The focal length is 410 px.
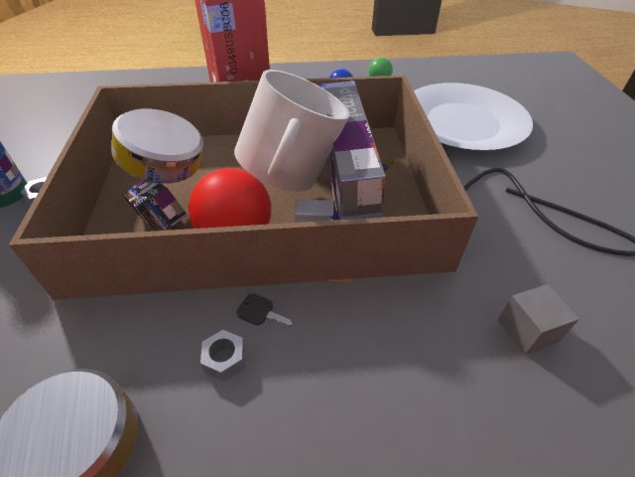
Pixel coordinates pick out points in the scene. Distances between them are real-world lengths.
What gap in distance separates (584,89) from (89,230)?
0.74m

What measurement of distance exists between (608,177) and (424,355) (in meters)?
0.36

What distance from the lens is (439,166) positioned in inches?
16.34

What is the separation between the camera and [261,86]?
368 millimetres

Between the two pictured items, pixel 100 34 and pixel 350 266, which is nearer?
pixel 350 266

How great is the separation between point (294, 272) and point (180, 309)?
0.11 m

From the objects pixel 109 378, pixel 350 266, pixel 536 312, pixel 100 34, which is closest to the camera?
pixel 109 378

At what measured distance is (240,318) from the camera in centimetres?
36.4

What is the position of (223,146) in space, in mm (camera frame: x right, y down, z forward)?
(-123, -120, 539)

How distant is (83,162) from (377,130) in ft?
1.19

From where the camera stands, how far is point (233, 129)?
552 millimetres

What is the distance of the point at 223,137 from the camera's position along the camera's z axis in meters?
0.55

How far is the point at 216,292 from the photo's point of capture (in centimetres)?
38.4

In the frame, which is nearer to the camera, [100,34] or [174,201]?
[174,201]

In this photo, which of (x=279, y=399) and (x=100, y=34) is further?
(x=100, y=34)

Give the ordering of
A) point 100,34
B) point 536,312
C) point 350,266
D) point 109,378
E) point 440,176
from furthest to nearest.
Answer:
point 100,34
point 440,176
point 350,266
point 536,312
point 109,378

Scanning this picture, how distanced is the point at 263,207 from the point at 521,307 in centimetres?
23.6

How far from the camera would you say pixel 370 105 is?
54.5 centimetres

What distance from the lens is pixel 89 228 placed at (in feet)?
1.43

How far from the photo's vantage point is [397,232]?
0.35m

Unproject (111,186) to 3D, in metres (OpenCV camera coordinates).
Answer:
(-0.241, -0.061, 0.482)

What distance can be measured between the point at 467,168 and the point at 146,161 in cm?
37.3

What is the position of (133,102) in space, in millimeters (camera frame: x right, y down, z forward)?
(-229, -169, 512)
